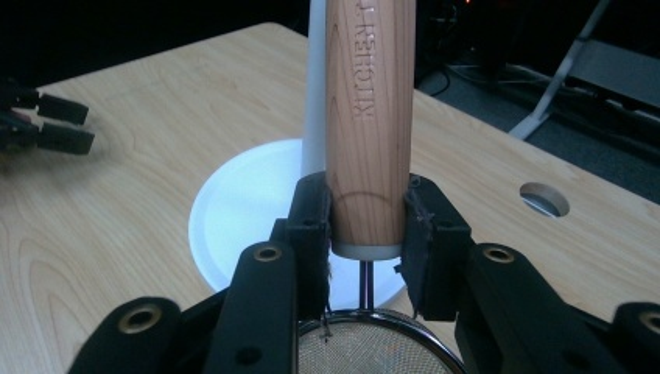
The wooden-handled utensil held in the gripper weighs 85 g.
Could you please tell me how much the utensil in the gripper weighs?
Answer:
It weighs 85 g.
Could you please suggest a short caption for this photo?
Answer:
Robot gripper grasping a wooden-handled strainer over a table.
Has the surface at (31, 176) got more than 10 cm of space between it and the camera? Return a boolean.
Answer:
True
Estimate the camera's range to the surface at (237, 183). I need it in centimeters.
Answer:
I'd estimate 32.7 cm.
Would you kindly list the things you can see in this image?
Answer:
I can see a gripper, a wooden-handled strainer, a round white base with a post, a table with a round hole, and part of another dark gripper at the left.
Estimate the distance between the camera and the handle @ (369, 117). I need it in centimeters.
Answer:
Maybe 9.0 cm.
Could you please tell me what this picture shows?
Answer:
A black robotic gripper is holding a mesh strainer by its wooden handle above a light wood-grain table, with a round white base and upright white post behind it.
